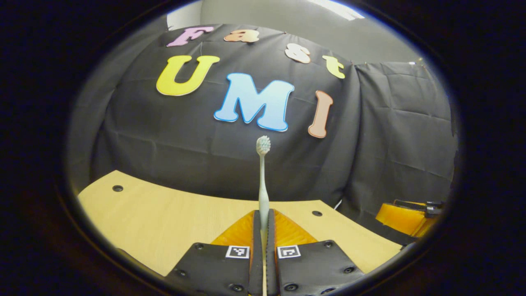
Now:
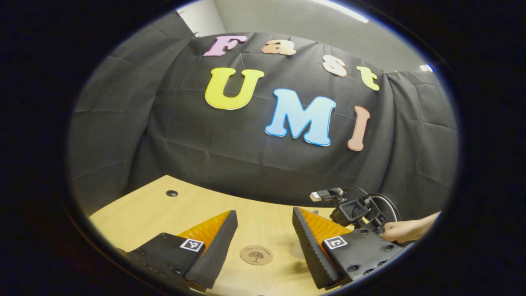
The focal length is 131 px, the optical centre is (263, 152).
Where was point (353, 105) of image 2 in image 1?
[314, 90]
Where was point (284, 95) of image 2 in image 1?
[237, 79]
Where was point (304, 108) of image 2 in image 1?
[258, 92]
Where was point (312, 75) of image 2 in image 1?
[272, 60]
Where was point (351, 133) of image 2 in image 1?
[312, 118]
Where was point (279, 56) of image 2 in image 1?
[240, 43]
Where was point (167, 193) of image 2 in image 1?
[113, 188]
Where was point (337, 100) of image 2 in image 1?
[296, 84]
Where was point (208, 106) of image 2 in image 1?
[158, 93]
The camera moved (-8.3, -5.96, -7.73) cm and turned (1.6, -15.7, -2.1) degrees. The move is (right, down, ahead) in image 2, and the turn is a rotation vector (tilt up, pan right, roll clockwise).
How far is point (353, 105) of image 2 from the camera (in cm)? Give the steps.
In image 1: (314, 90)
Lens distortion: too large to triangulate
Depth by eye ≈ 74.2 cm
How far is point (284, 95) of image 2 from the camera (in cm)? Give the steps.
In image 1: (237, 79)
Lens distortion: too large to triangulate
Depth by eye ≈ 75.5 cm
